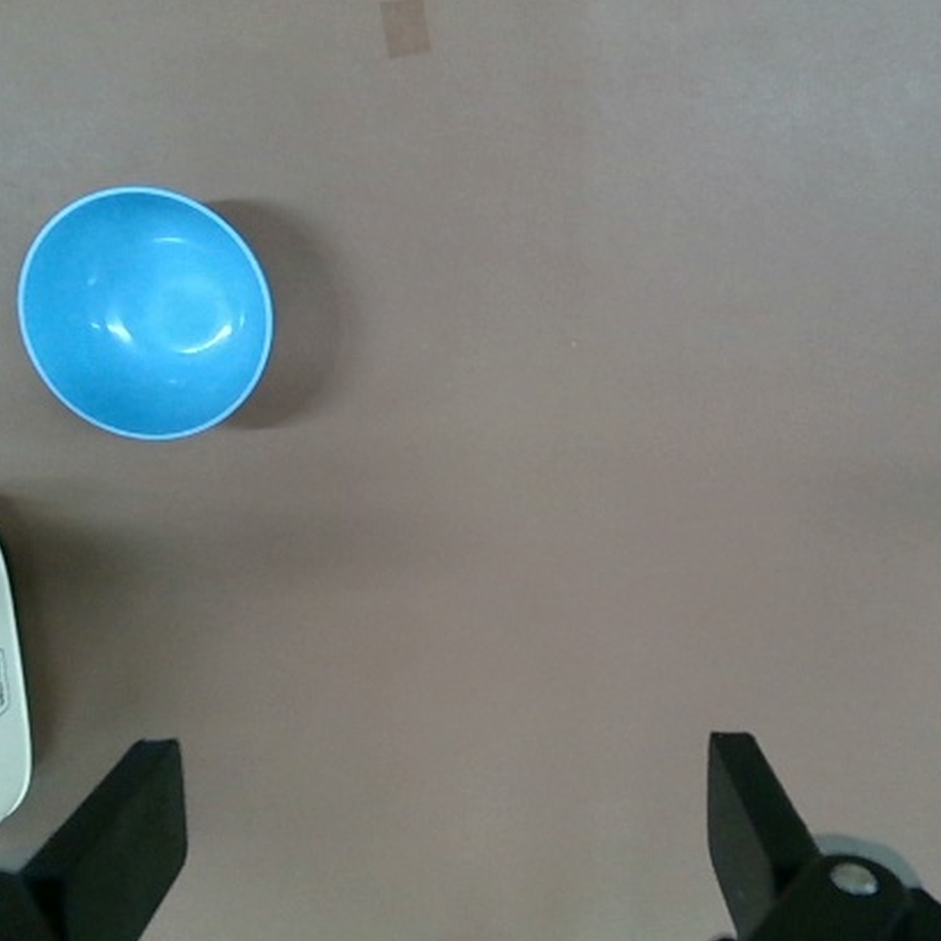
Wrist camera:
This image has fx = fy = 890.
Query: the 3d offset from hand to the blue bowl at (145,298) in hand frame
Answer in mm. Roughly is fine. Reply in plain English.
Result: About 200 mm to the left, 100 mm up and 359 mm forward.
